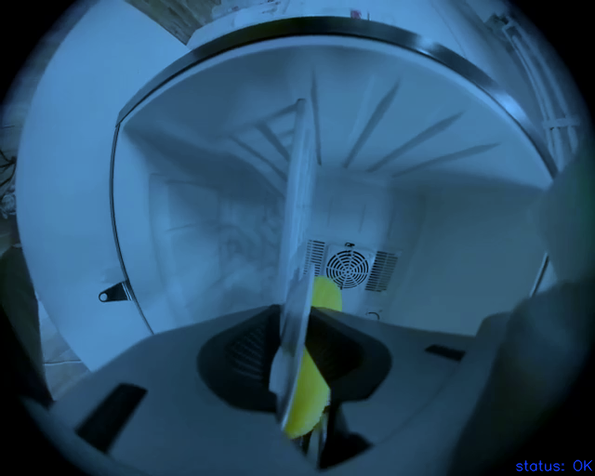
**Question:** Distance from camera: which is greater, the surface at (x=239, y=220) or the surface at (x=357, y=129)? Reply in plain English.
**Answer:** Between the surface at (x=239, y=220) and the surface at (x=357, y=129), the object deeper in the scene is the surface at (x=239, y=220).

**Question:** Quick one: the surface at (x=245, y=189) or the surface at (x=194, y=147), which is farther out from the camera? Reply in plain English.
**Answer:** Between the surface at (x=194, y=147) and the surface at (x=245, y=189), the one lying at greater depth is the surface at (x=245, y=189).

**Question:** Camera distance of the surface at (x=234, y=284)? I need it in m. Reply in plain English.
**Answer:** The distance between the lens and the surface at (x=234, y=284) is 0.314m.

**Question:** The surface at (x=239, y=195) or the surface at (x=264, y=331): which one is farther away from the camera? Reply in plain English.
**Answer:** When the surface at (x=239, y=195) and the surface at (x=264, y=331) are compared by camera distance, the farther is the surface at (x=239, y=195).

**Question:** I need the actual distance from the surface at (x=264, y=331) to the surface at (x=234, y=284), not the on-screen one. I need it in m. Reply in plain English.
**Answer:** From the surface at (x=264, y=331) to the surface at (x=234, y=284) it is 0.271m.

